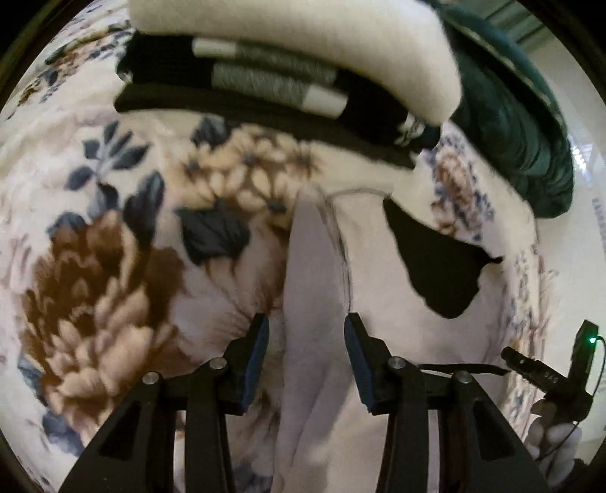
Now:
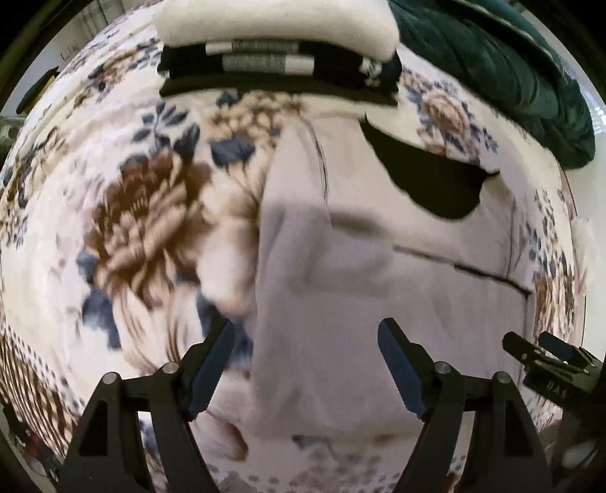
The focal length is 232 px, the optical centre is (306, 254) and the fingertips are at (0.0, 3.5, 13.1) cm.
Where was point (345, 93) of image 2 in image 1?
[365, 148]
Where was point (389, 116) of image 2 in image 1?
[407, 185]
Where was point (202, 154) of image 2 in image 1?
[168, 233]
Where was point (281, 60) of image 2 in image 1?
[302, 89]
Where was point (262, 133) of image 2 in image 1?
[258, 205]
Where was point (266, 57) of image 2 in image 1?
[281, 80]
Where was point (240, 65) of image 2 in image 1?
[239, 82]
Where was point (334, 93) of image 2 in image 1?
[351, 145]
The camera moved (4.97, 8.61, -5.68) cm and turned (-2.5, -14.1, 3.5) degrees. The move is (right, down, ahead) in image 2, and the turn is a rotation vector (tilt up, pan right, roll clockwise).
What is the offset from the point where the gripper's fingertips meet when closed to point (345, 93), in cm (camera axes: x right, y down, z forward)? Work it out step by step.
Match in image 1: (365, 148)
Lens distortion: large, but it mostly cancels out here
Without the rotation = (365, 148) rotated by (2.5, 14.1, -3.5) degrees = (425, 118)
Parallax in x = 425 - 345 = 80 px
Pixels from centre = 425 - 306 = 119 px
Depth = (focal length * move right - pixels from centre * move ahead) / parallax = (232 * 4.97 - 119 * (-5.68)) / 80 = (1153.04 - (-675.92)) / 80 = 1828.96 / 80 = 22.9 cm
Right of the camera: about 4.8 cm
Down from the camera: about -19.6 cm
Offset = (right, down, depth) - fingertips = (4.8, -19.6, 22.9) - (0.0, 3.5, 13.1) = (4.8, -23.1, 9.8) cm
Between the fingers? no
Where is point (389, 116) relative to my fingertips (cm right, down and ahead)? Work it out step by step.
Match in image 1: (407, 185)
Lens distortion: large, but it mostly cancels out here
Without the rotation = (407, 185) rotated by (2.5, 14.1, -3.5) degrees = (481, 153)
Parallax in x = 481 - 389 = 92 px
Pixels from centre = 481 - 306 = 175 px
Depth = (focal length * move right - pixels from centre * move ahead) / parallax = (232 * 4.97 - 175 * (-5.68)) / 92 = (1153.04 - (-994)) / 92 = 2147.04 / 92 = 23.3 cm
Right of the camera: about 10.2 cm
Down from the camera: about -16.9 cm
Offset = (right, down, depth) - fingertips = (10.2, -16.9, 23.3) - (0.0, 3.5, 13.1) = (10.2, -20.4, 10.2) cm
Between the fingers? no
